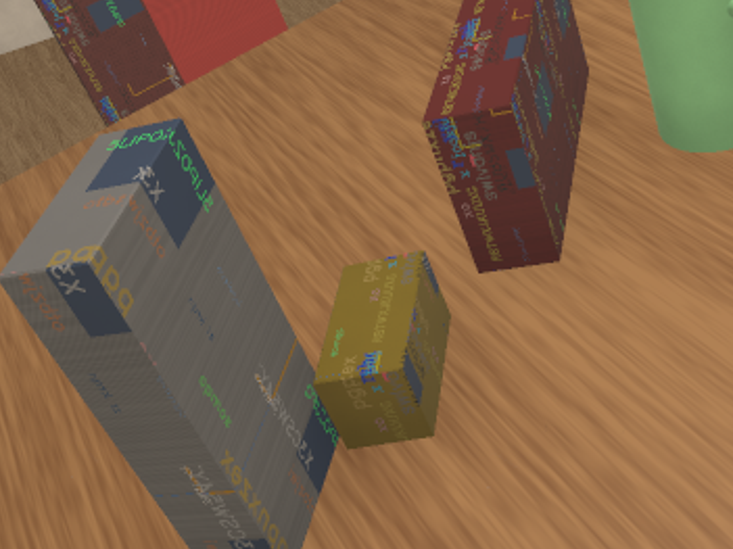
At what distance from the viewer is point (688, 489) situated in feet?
1.402

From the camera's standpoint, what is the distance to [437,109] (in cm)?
53.5

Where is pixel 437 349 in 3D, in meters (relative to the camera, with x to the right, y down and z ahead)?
(0.033, 0.035, 0.529)

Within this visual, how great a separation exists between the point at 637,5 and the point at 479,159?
11.5 centimetres

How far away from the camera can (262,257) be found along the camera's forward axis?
2.198ft

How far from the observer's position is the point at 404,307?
0.509m

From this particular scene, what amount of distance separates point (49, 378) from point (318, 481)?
221 mm

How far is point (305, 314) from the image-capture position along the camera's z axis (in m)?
0.609

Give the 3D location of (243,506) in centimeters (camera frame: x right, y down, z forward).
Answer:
(-4.7, 8.9, 43.7)

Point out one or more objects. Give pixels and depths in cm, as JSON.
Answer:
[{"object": "box", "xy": [385, 351], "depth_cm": 48.9}, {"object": "mug", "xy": [711, 34], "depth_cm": 55.3}]

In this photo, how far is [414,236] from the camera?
630 mm

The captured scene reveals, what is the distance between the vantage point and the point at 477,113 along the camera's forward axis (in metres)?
0.523

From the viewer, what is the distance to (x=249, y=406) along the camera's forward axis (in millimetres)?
451
